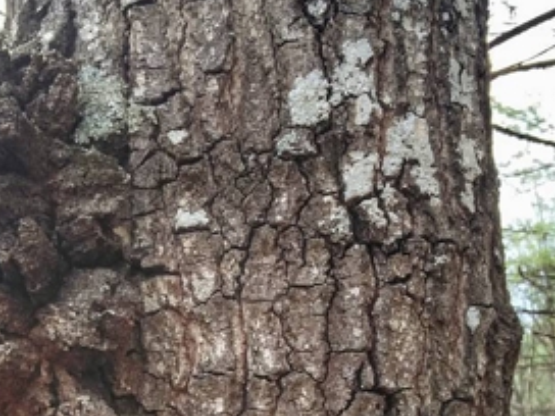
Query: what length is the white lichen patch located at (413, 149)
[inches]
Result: Probably 2.8in.
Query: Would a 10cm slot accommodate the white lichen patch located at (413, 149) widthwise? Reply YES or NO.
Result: YES.
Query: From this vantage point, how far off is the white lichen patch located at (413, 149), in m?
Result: It's 1.061m away.
